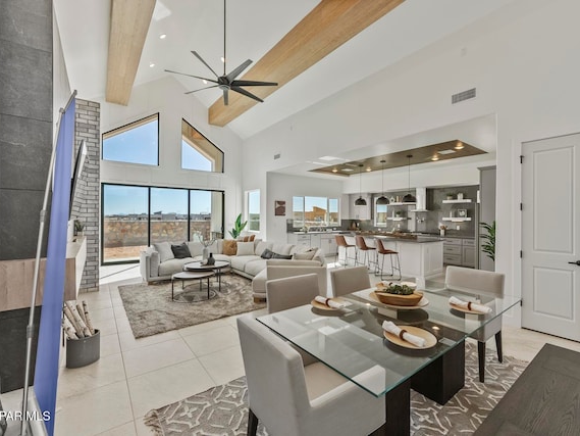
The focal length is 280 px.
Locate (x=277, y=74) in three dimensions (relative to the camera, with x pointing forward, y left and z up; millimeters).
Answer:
(5164, 212, 2652)

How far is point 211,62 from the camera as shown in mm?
6351

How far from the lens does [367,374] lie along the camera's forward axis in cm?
127

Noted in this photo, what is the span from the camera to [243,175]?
9.55 m

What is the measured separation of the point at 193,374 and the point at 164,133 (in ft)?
23.3

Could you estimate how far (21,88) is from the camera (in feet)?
7.99

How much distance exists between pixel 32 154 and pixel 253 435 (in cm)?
280

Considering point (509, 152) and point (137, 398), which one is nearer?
point (137, 398)

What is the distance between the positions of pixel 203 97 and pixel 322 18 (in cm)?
543

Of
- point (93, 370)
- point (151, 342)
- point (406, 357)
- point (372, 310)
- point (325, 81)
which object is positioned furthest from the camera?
point (325, 81)

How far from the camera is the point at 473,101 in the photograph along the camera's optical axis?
12.4 ft

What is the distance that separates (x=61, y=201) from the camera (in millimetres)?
1674

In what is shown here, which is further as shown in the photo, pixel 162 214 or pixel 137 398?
pixel 162 214

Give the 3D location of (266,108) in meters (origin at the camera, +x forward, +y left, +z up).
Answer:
(7.43, 0.60, 2.89)

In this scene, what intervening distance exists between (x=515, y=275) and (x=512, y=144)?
1.68m

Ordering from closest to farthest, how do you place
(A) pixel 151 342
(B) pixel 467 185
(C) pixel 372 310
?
1. (C) pixel 372 310
2. (A) pixel 151 342
3. (B) pixel 467 185

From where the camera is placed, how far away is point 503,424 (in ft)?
4.33

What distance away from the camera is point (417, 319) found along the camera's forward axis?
76.2 inches

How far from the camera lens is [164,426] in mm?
1980

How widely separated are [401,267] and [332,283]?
4.38 metres

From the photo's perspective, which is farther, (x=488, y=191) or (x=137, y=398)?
(x=488, y=191)

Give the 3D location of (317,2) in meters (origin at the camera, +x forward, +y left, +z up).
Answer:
(3.94, -0.40, 3.05)

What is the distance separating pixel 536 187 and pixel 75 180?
5520 millimetres
